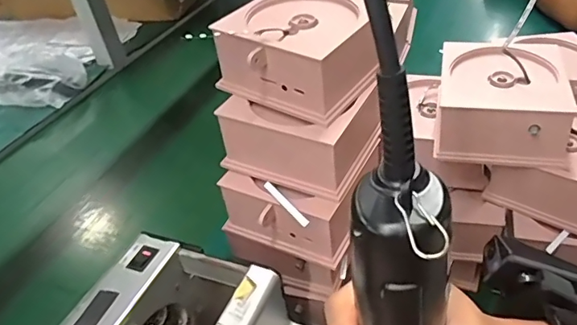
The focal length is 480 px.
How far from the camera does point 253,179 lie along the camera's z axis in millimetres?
406

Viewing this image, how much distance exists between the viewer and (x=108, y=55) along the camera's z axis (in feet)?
3.033

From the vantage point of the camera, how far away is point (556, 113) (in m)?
0.333

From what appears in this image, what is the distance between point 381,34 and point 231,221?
1.018 ft

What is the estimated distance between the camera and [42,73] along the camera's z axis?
0.852 m

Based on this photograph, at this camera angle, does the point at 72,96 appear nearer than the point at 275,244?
No

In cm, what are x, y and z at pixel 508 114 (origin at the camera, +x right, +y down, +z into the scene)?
(17.0, -3.6, 34.7)

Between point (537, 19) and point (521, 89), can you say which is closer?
point (521, 89)

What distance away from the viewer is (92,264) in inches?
29.16

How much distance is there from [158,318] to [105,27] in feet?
2.161

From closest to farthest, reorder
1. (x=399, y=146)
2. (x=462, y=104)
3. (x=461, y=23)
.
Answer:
(x=399, y=146) → (x=462, y=104) → (x=461, y=23)

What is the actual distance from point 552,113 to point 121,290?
340 mm

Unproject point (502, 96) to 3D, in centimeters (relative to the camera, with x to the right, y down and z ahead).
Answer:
(17.4, -5.3, 36.4)

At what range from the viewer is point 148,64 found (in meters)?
0.965

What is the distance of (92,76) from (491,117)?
758mm

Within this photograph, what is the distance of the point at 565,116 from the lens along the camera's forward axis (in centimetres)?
33.3

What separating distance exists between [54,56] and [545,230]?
0.813m

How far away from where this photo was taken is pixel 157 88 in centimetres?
96.6

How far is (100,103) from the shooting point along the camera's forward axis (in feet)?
3.180

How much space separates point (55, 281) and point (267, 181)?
18.08 inches

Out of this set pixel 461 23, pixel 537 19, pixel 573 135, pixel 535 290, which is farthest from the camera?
pixel 461 23

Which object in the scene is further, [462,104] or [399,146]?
[462,104]

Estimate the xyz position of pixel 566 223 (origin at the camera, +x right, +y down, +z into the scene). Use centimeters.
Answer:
(23.5, 5.2, 38.1)
